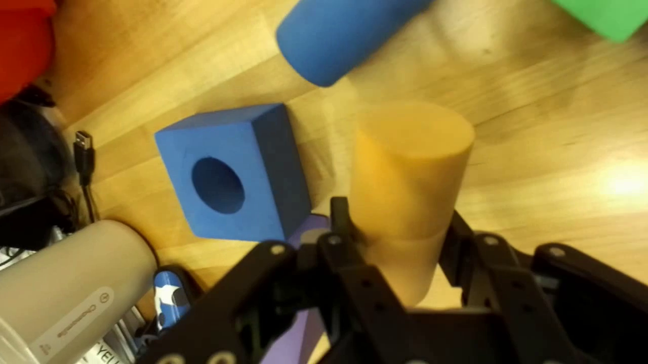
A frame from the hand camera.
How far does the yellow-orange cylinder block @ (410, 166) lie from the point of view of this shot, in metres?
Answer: I'd estimate 0.108 metres.
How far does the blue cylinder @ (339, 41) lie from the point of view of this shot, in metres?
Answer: I'd estimate 0.158 metres.
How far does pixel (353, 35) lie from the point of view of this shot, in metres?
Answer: I'd estimate 0.156 metres.
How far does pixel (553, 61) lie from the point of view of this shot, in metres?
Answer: I'd estimate 0.160 metres.
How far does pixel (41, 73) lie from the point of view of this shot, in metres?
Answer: I'd estimate 0.287 metres.
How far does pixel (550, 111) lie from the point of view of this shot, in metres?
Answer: I'd estimate 0.169 metres.
